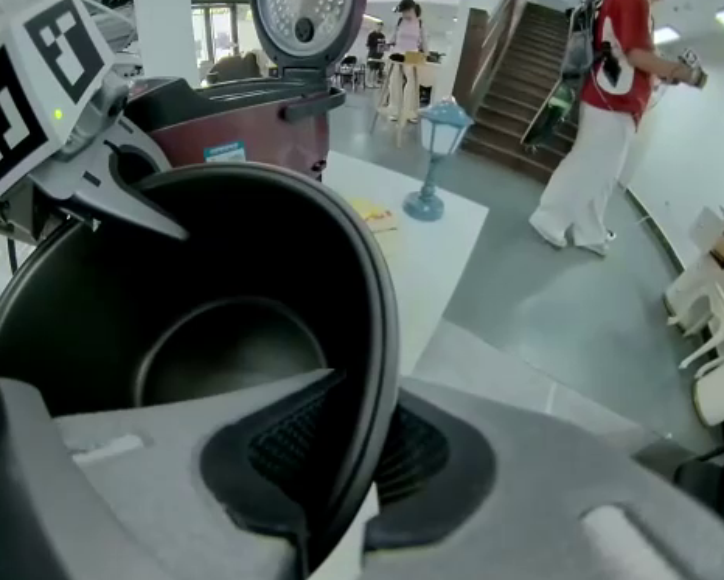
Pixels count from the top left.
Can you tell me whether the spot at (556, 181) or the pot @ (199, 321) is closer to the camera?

the pot @ (199, 321)

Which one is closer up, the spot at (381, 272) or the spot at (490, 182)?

the spot at (381, 272)

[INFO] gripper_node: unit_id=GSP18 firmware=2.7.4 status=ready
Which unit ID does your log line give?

GSP18

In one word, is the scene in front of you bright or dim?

Bright

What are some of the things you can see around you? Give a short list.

Dark pot, maroon cooker, blue lamp, stairs, people

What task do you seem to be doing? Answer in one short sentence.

I seem to be handling the inner pot of a rice cooker by its rim.

